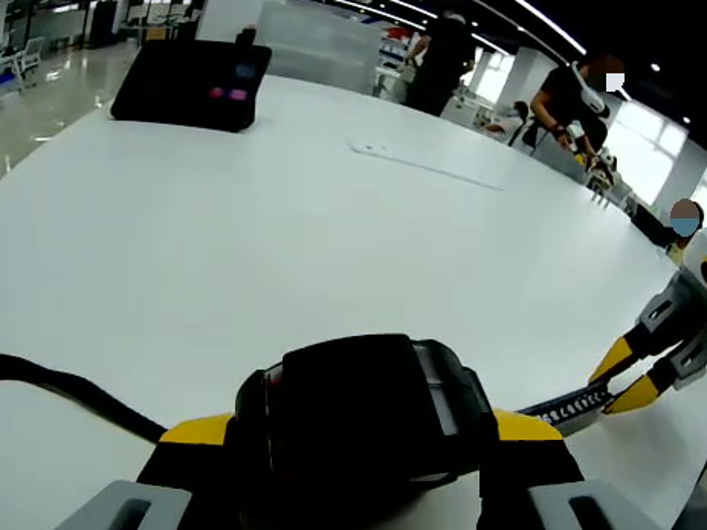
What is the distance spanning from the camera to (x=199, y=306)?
0.186m

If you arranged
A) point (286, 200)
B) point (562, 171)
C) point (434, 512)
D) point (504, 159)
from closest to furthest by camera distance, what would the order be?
1. point (434, 512)
2. point (286, 200)
3. point (504, 159)
4. point (562, 171)

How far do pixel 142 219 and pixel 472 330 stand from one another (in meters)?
0.285

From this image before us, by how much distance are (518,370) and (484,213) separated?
0.950 feet

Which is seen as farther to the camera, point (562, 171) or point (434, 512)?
point (562, 171)

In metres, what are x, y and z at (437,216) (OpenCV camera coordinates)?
(0.101, -0.060, 0.382)

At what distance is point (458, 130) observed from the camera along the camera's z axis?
1.022 meters

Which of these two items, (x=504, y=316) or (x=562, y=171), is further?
(x=562, y=171)

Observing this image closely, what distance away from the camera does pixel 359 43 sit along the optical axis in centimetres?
100.5

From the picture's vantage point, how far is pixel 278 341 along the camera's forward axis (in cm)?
18.4

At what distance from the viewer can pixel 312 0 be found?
4690 mm

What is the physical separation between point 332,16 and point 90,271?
1171 mm

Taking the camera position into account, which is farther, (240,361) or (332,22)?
(332,22)

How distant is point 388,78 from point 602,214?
256.0 cm

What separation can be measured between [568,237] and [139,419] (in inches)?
26.05

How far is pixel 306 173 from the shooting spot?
0.369m

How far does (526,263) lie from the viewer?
0.361 metres

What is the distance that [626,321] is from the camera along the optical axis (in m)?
0.339

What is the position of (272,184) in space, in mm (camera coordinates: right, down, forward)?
(-86, -85, 329)

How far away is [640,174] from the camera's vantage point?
3.775 metres

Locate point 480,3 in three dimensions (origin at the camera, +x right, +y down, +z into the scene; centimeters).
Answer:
(205.9, -443.2, 382.1)

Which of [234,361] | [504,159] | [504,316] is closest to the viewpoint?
[234,361]

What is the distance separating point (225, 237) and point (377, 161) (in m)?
0.303
